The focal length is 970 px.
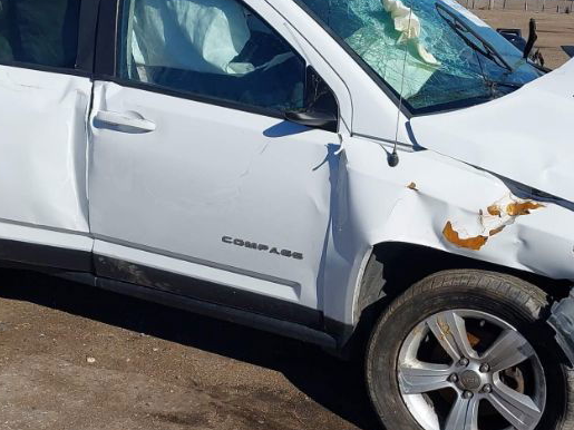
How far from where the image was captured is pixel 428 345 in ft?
13.1

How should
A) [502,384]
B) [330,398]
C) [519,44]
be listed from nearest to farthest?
[502,384] → [330,398] → [519,44]

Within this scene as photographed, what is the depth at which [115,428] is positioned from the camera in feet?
13.8

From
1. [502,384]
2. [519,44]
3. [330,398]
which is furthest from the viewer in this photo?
[519,44]

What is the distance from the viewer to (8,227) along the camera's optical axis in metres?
4.84

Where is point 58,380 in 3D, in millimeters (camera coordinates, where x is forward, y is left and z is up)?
(4676, 1074, -782)

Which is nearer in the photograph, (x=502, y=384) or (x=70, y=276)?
(x=502, y=384)

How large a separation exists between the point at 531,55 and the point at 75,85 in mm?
2500

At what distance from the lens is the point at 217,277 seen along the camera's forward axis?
14.1 feet

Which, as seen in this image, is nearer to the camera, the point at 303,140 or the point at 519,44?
the point at 303,140

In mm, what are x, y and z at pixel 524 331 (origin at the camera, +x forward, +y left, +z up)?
(3610, -898, -441)

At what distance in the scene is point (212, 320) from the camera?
5.45 m

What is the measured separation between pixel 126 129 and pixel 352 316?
1.31m

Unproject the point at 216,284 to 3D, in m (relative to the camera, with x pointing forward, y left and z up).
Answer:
(4.31, 0.31, -0.31)

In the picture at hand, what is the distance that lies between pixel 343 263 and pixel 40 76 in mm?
1764

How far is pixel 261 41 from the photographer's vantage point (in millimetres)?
4140

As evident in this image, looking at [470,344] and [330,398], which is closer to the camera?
[470,344]

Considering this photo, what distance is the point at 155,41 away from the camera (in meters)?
4.38

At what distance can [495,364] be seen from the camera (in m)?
3.73

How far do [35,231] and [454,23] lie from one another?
2.32 metres

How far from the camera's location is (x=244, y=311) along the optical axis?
14.1 feet

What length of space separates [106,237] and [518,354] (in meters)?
1.99

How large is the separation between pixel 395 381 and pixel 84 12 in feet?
7.19
